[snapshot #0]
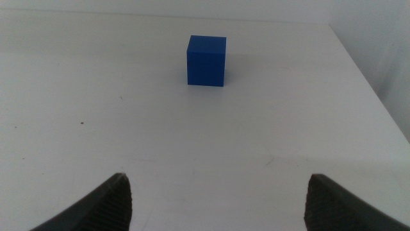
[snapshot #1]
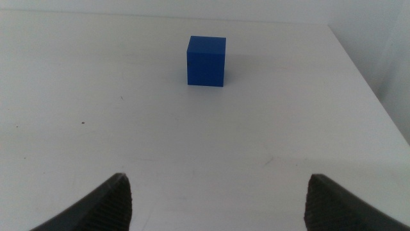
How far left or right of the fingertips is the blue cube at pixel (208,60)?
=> 0.4 cm left.
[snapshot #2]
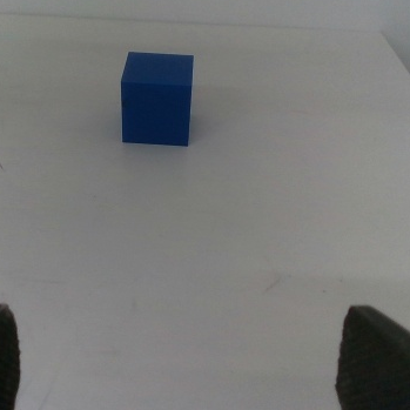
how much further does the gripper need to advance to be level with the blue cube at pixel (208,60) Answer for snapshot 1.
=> Approximately 28.6 cm.
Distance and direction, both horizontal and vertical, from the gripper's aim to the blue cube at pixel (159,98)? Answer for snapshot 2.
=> 0.4 cm left; 0.5 cm up.
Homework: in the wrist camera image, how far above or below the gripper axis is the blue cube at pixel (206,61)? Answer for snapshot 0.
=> 0.4 cm up.
